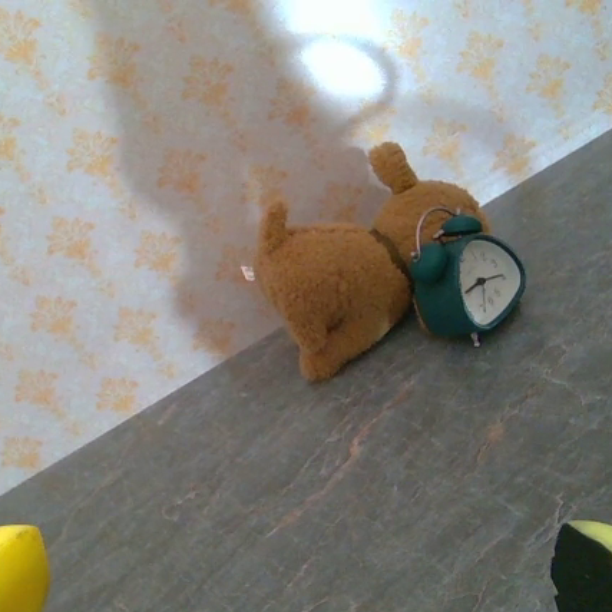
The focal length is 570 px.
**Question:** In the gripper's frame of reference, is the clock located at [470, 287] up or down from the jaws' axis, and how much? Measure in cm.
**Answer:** 9.1 centimetres down

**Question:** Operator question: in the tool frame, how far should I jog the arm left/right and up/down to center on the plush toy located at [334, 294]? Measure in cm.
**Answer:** 3.9 centimetres right, 11.2 centimetres down

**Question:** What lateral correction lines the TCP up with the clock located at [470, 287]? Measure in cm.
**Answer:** 15.1 centimetres right

